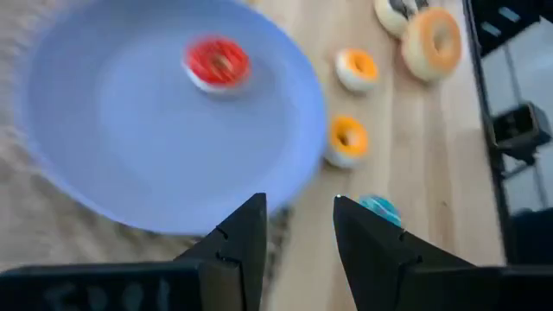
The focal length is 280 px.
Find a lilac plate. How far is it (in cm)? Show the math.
Position in the image: (160, 151)
Edges: (17, 117), (325, 117)
Size in pixels = 325 - 17 = 308 px
Actual size ~ 20.3 cm
Depth = focal length * actual size / size in pixels = 280 * 20.3 / 308 = 18.5 cm
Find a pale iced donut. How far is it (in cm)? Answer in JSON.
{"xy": [430, 44], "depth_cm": 32.0}
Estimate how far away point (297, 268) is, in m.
0.20
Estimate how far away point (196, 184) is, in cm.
19.1
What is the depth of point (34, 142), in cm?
15.1
